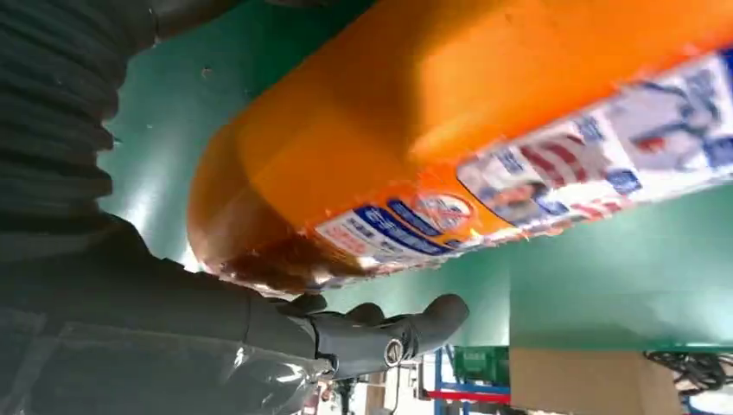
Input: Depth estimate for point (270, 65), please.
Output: 0.146 m from the camera.
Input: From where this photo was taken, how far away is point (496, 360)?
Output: Close to 2.340 m.
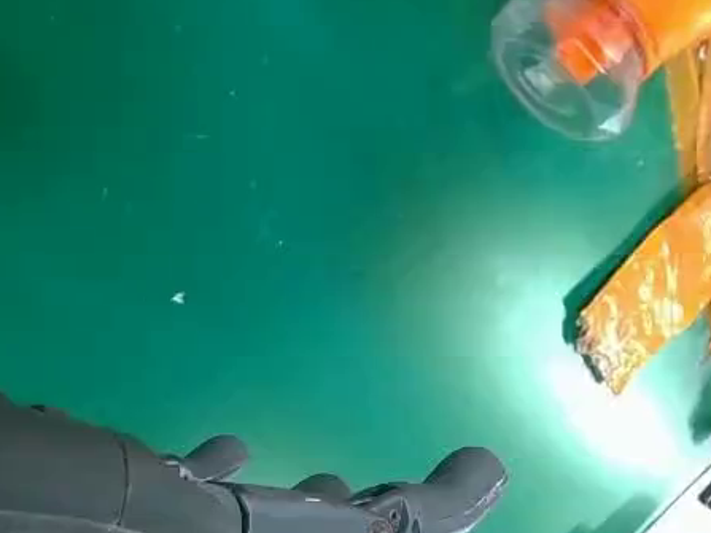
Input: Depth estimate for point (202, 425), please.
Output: 0.302 m from the camera.
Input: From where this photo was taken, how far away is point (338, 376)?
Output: Close to 0.339 m.
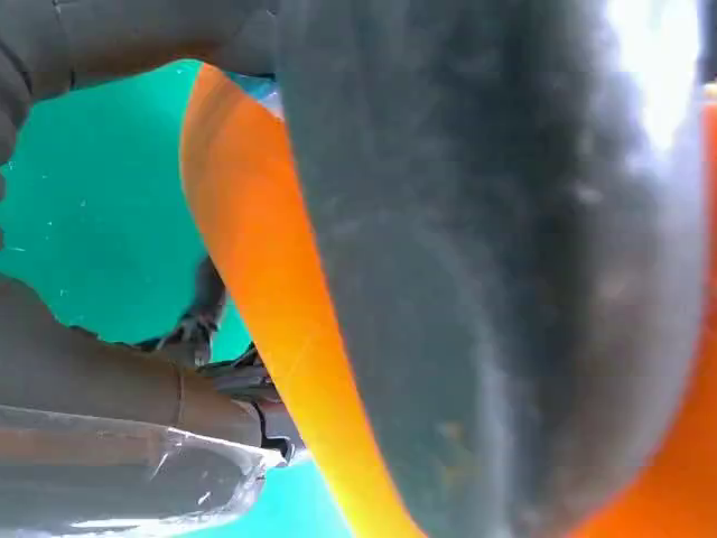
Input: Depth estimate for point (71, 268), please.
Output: 0.226 m from the camera.
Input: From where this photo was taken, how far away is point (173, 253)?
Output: Close to 0.255 m.
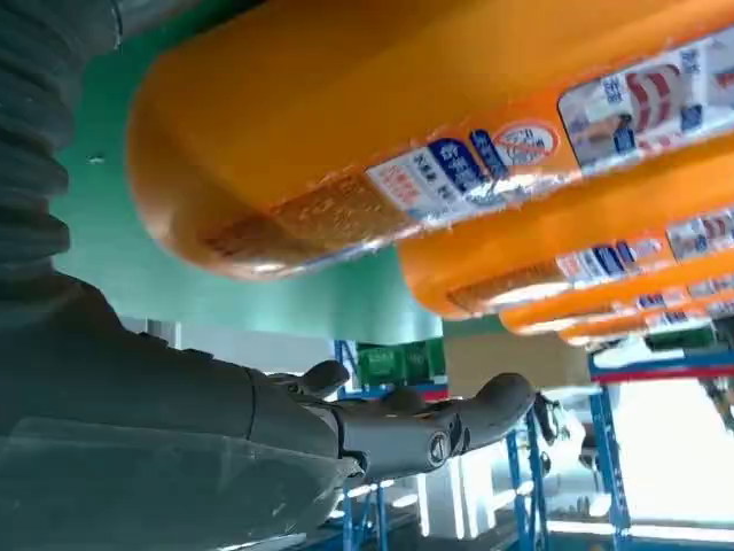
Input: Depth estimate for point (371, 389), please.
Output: 2.819 m from the camera.
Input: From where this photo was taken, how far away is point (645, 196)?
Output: Close to 0.196 m.
